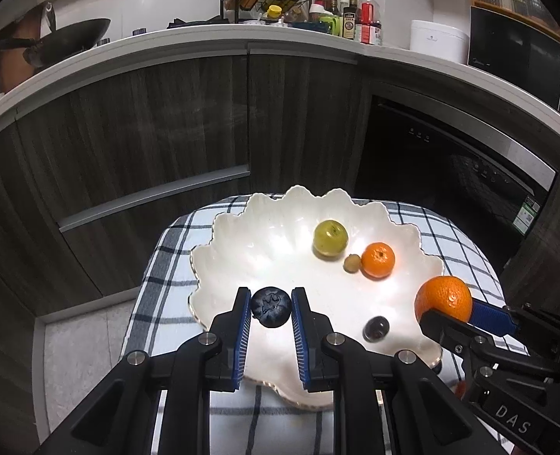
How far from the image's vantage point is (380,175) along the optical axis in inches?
28.76

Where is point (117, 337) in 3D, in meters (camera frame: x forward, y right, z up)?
(0.631, -0.579, -0.389)

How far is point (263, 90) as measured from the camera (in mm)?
531

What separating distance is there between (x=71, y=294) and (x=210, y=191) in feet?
2.053

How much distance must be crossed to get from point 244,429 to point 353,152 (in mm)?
845

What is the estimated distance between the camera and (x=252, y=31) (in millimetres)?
399

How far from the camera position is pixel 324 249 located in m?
0.301

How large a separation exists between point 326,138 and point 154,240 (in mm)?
622

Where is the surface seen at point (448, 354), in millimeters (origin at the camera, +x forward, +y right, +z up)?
(207, 213, -155)

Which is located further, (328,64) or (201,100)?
(328,64)

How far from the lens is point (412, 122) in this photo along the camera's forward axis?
0.546 m

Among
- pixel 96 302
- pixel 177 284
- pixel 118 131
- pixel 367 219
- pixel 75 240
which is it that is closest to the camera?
pixel 177 284

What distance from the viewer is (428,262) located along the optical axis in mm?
250

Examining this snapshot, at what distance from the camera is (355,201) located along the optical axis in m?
0.437

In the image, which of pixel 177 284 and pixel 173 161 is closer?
pixel 177 284

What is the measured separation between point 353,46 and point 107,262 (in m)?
0.984

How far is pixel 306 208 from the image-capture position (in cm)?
33.8

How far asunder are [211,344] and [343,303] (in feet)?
0.746

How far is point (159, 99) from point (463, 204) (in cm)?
78.2

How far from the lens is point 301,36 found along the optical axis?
45.1 cm

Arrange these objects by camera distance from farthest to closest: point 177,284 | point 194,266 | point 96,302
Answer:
point 96,302, point 177,284, point 194,266

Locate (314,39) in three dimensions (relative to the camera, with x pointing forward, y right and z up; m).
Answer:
(0.469, 0.095, 0.488)

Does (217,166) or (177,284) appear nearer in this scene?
(177,284)
